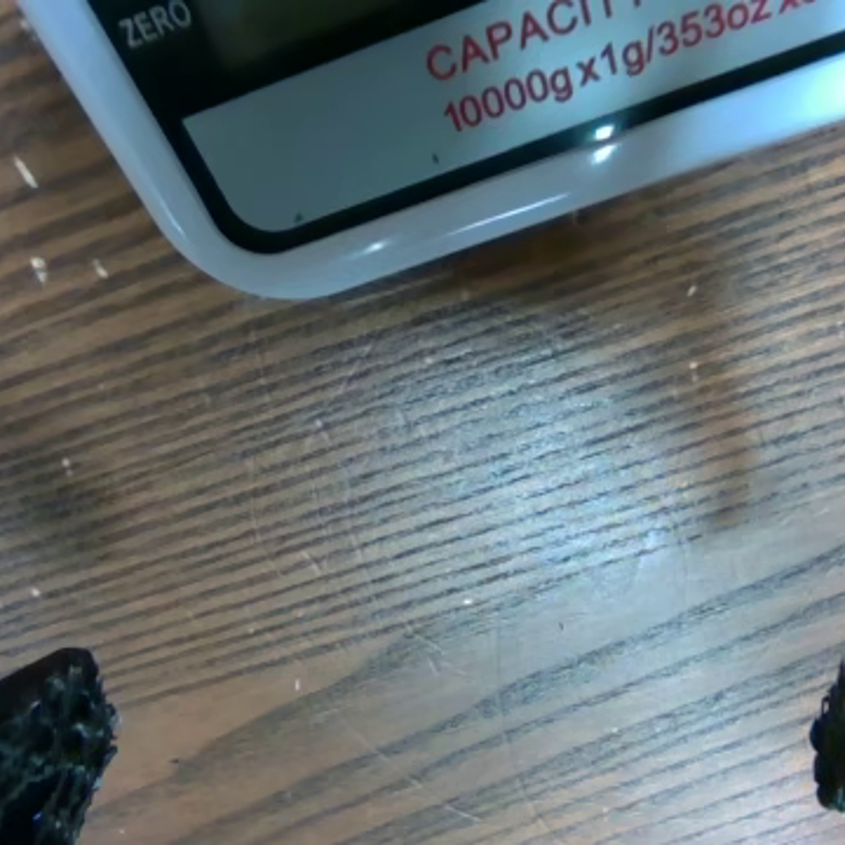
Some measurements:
<question>Euclidean distance, fingertips → the scale seen at (346, 137)? In millimetres, please. No need to be exact. Tell me briefly.</question>
<answer>66 millimetres from the fingertips.</answer>
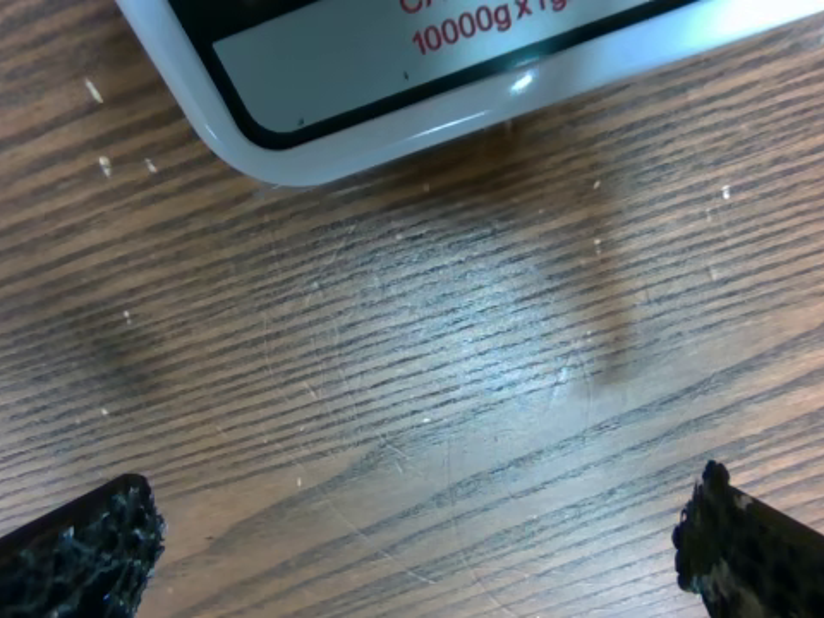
<question>Euclidean distance, fingertips → the small white square kitchen scale seen at (323, 86)? In millimetres, please. No need to be exact. Tell me briefly.</question>
<answer>68 millimetres from the fingertips.</answer>
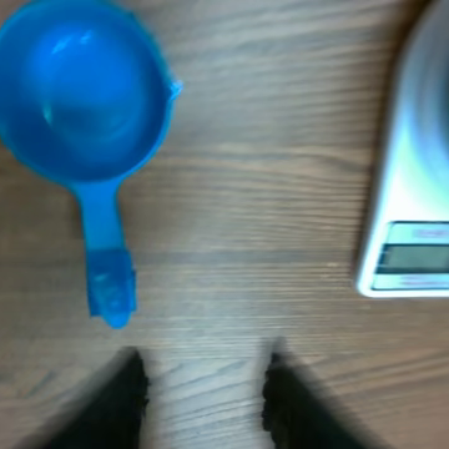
<question>Euclidean distance, fingertips → the blue scoop seen at (81, 91)? In millimetres, please. No need to be exact. Tell me briefly.</question>
<answer>195 millimetres from the fingertips.</answer>
